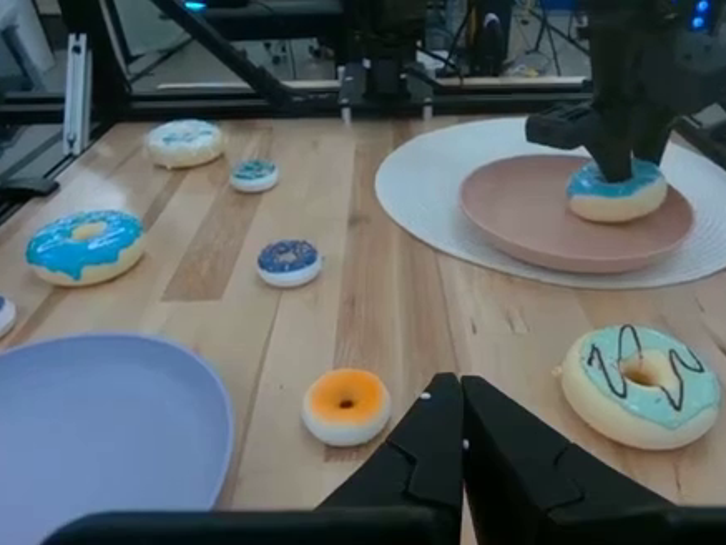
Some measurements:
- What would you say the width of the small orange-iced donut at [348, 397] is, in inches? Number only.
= 1.8
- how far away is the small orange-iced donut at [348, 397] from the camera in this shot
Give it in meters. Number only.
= 0.302
